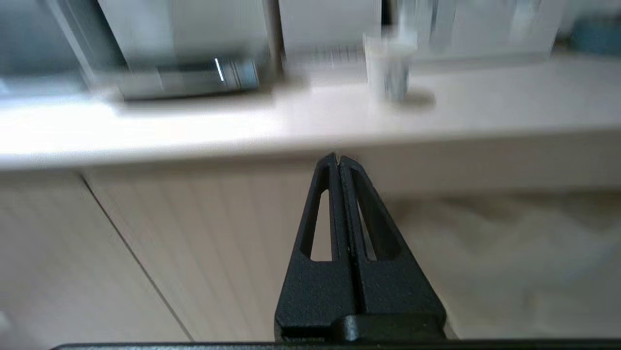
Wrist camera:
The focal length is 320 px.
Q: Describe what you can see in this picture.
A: A black two-fingered gripper points toward a blurry, pale counter with a light-coloured cup and a dark object on top, and panelled fronts below.
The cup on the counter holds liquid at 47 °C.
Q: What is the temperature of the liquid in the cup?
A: 47 °C
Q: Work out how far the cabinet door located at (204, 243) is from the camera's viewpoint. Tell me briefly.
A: Its depth is about 21.3in.
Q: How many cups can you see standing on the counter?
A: There is one cup on the counter.
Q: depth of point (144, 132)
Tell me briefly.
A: Maybe 19.4in.
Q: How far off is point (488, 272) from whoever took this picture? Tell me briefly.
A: Looks like 27.6in.
